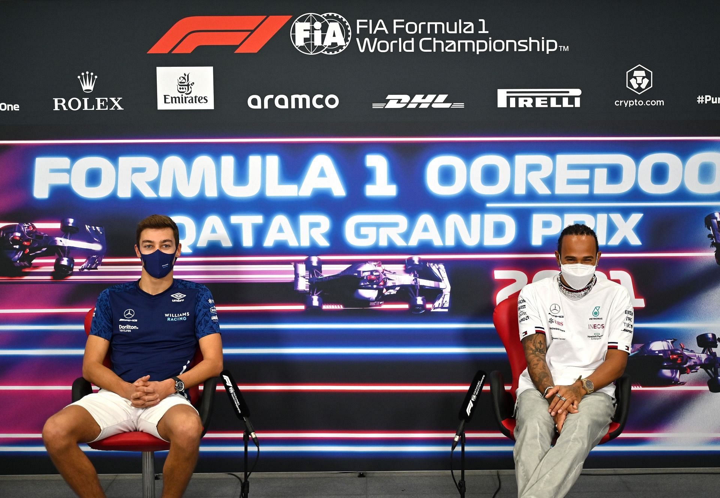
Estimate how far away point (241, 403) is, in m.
2.305
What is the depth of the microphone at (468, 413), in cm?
239.8
